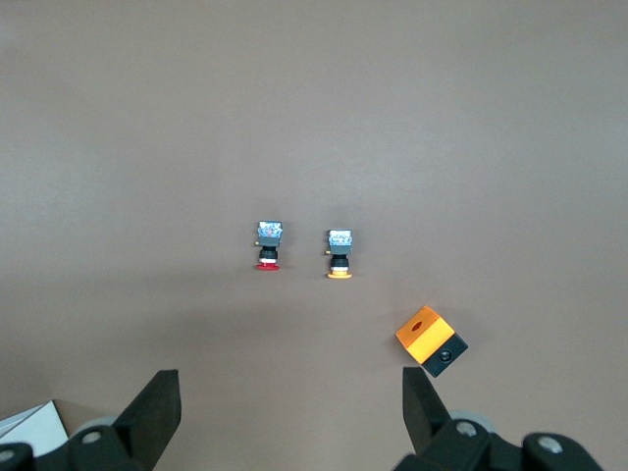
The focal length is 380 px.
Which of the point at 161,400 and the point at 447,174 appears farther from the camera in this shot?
the point at 447,174

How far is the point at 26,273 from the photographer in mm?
616

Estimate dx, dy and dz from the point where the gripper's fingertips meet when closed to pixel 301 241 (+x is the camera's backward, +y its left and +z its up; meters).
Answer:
(-0.459, 0.013, 0.052)

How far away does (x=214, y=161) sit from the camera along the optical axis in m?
0.608

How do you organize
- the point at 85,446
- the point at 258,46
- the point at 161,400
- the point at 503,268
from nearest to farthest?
the point at 85,446 < the point at 161,400 < the point at 258,46 < the point at 503,268

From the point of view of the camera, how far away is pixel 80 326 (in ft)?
2.052

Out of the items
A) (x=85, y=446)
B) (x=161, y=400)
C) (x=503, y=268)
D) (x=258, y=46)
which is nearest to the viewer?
(x=85, y=446)

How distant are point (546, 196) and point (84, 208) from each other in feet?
2.477

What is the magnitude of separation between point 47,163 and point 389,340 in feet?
2.056

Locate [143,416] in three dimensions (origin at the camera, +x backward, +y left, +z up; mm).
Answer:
(-118, 54, -56)

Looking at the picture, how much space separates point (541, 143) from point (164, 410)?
0.675 meters

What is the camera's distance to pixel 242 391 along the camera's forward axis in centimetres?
64.1

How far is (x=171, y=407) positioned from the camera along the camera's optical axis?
144 mm

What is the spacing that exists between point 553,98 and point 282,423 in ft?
2.309

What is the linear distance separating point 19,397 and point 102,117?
48.9 cm

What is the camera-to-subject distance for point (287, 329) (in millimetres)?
634

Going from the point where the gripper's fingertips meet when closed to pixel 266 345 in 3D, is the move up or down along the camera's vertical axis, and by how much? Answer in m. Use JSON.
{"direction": "down", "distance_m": 0.123}

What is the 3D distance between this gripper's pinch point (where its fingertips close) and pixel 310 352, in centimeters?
49.3

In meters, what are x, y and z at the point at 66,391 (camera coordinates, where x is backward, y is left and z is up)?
(-0.634, 0.422, -0.260)

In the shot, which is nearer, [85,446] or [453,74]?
[85,446]

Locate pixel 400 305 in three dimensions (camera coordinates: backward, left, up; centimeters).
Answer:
(-63.4, -14.1, -11.5)

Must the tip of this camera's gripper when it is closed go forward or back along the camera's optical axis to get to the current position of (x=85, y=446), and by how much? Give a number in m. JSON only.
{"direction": "back", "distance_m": 0.065}

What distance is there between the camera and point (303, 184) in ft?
2.016

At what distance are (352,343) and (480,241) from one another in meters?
0.272

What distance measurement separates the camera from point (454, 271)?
63.1 cm

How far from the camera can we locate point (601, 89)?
610mm

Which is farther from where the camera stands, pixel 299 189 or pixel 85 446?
pixel 299 189
